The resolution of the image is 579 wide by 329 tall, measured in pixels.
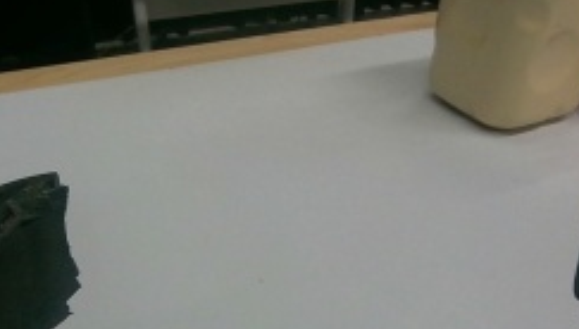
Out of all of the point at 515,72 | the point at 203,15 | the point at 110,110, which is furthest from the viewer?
the point at 203,15

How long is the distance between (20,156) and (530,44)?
1.008ft

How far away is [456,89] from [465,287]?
166 millimetres

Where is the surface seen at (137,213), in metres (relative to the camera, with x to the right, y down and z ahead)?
(-0.079, 0.025, 0.264)

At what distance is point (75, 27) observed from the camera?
1.65m

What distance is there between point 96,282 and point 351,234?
0.394 ft

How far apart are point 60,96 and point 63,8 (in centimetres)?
141.5

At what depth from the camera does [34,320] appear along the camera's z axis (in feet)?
0.24

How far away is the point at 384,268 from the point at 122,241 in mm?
124

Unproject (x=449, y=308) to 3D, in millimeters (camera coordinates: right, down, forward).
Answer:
(66, 60, 216)

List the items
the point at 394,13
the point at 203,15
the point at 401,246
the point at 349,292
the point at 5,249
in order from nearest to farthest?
the point at 5,249 → the point at 349,292 → the point at 401,246 → the point at 203,15 → the point at 394,13

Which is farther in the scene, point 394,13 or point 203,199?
point 394,13

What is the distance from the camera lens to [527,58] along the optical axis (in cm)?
30.7

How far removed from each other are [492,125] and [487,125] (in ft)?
0.04

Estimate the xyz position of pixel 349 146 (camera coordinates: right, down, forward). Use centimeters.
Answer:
(3.7, -1.1, 32.3)

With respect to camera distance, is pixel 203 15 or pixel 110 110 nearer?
pixel 110 110

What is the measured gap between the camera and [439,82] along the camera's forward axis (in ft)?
1.19

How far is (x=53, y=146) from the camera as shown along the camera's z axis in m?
0.32

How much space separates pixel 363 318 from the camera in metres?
0.21

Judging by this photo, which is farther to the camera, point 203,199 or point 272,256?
point 203,199

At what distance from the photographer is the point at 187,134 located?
332 millimetres

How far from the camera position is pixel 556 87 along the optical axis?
12.89 inches

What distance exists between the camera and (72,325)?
0.20 meters
